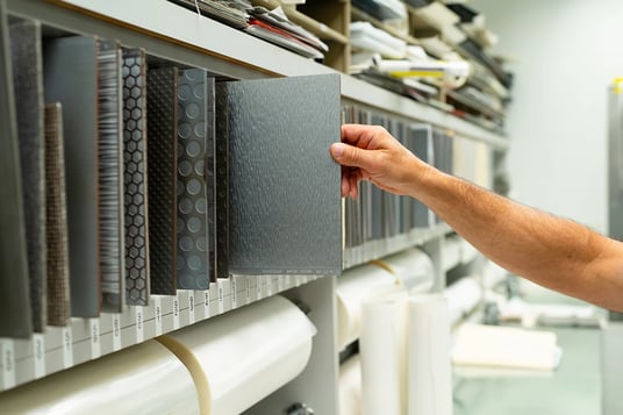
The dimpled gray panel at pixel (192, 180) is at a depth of 1.3 m.
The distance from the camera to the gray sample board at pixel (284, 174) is 1.4 m.
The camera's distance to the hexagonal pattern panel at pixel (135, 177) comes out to 1.2 m.
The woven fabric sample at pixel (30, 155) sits 1.1 m from the camera.
